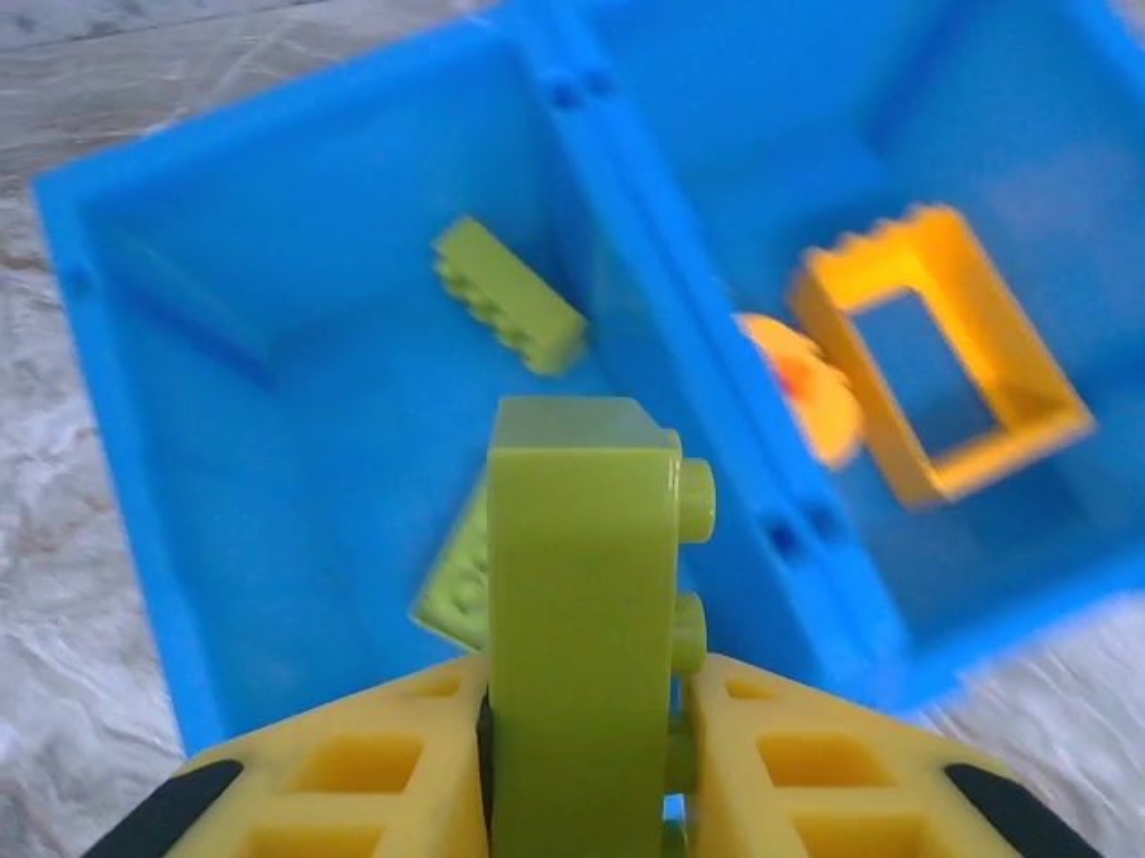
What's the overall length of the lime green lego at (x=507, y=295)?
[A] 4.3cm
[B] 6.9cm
[B] 6.9cm
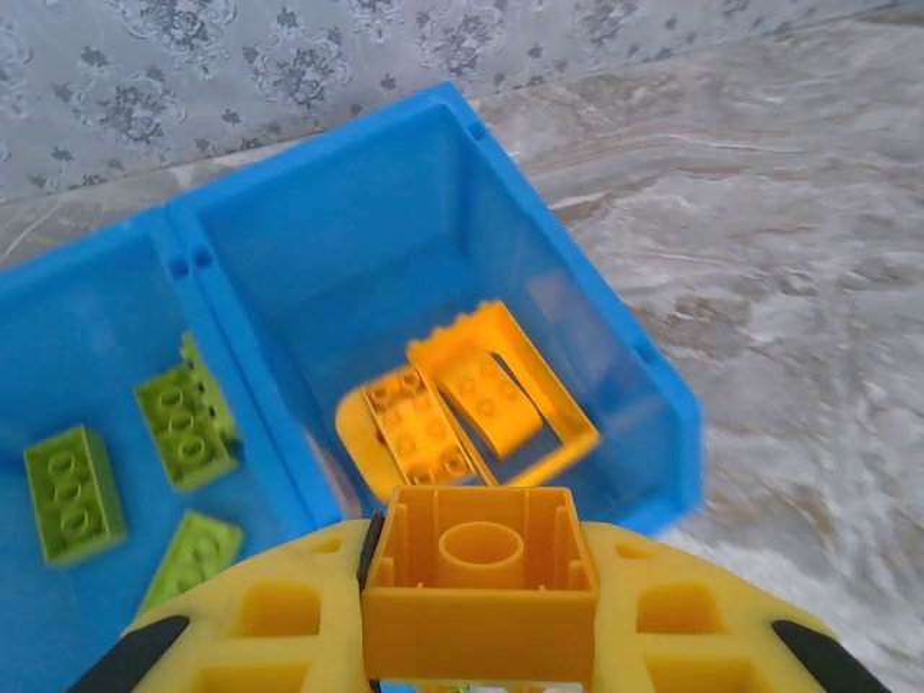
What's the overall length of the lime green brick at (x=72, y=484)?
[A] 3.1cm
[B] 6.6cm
[B] 6.6cm
